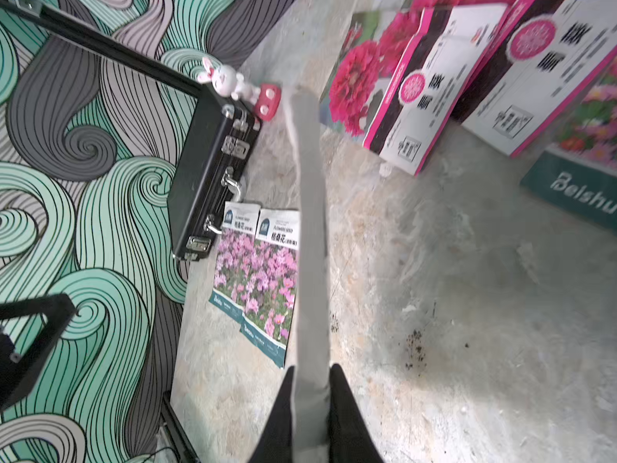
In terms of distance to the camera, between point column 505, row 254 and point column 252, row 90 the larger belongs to point column 252, row 90.
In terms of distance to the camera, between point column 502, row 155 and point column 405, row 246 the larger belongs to point column 405, row 246.
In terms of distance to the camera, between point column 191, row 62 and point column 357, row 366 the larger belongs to point column 191, row 62.
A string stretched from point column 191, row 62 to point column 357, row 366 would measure 72cm.
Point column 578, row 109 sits 14cm from the camera.
